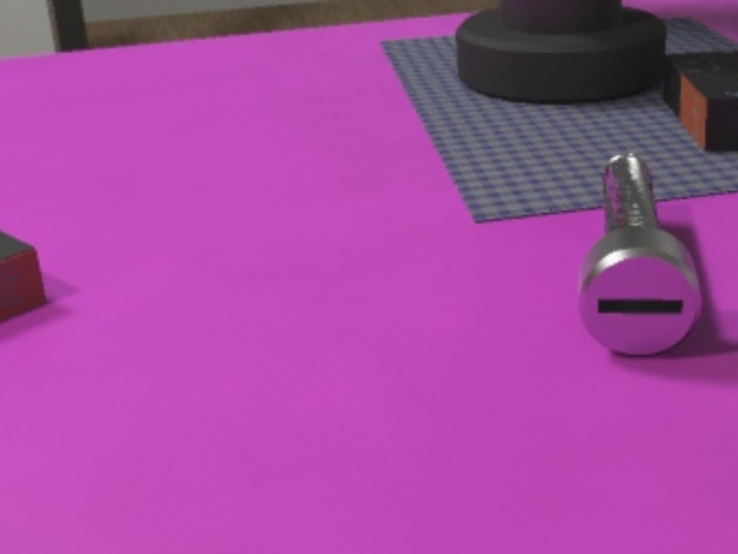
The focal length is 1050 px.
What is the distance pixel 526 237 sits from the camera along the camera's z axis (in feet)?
1.37

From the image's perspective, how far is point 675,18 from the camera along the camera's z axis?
75.5cm

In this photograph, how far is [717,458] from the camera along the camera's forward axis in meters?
0.28

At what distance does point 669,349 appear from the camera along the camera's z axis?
32.3 centimetres

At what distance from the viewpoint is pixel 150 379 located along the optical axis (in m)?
0.34

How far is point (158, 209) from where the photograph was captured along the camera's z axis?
0.48 meters

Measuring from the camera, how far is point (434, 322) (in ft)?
1.18
